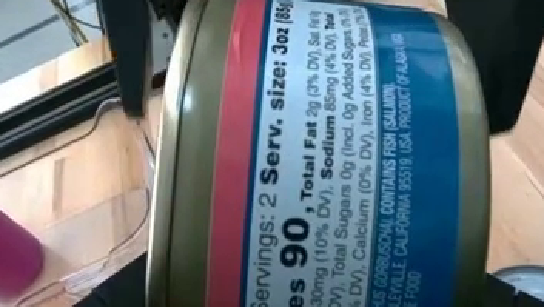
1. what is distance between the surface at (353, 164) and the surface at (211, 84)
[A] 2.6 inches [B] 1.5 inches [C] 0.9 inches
C
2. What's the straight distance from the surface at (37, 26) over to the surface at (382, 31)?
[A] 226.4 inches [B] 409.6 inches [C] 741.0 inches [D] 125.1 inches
D
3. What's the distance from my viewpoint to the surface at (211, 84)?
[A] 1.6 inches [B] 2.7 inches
B
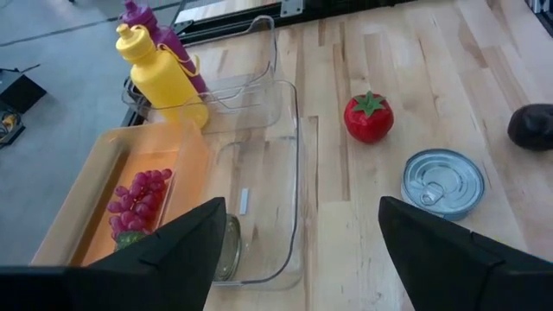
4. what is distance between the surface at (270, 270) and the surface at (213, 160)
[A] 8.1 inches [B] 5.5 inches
A
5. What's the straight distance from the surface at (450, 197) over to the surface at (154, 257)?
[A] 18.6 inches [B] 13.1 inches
B
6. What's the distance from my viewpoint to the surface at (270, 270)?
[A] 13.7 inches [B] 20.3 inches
A
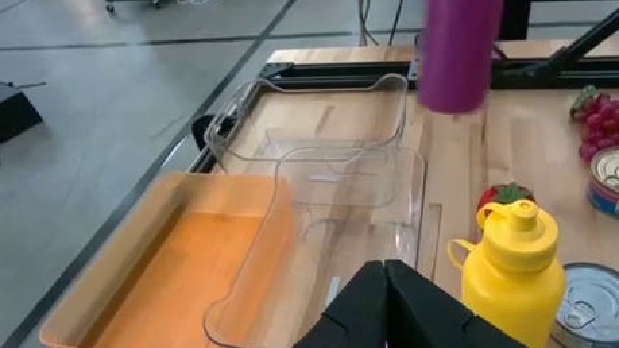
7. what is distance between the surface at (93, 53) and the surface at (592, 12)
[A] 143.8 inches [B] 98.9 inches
A
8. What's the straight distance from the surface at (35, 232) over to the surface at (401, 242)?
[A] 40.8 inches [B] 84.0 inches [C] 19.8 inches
B
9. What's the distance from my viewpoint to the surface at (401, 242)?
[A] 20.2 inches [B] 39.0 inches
A
